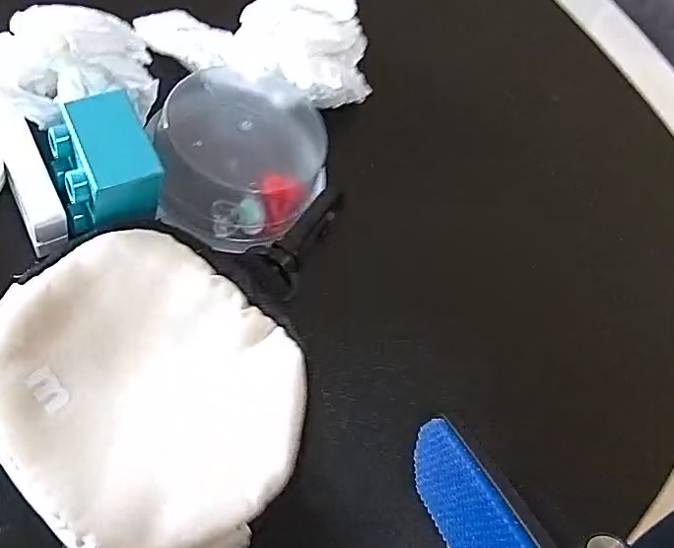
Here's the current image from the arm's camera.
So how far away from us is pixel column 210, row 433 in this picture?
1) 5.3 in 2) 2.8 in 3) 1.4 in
1
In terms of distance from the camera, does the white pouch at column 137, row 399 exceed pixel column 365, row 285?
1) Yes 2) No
2
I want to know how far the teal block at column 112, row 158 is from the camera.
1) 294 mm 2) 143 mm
2
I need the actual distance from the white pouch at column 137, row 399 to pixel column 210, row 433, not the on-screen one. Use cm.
1.9 cm.
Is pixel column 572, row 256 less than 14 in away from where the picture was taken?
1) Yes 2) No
1
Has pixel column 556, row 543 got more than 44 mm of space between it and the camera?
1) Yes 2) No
1
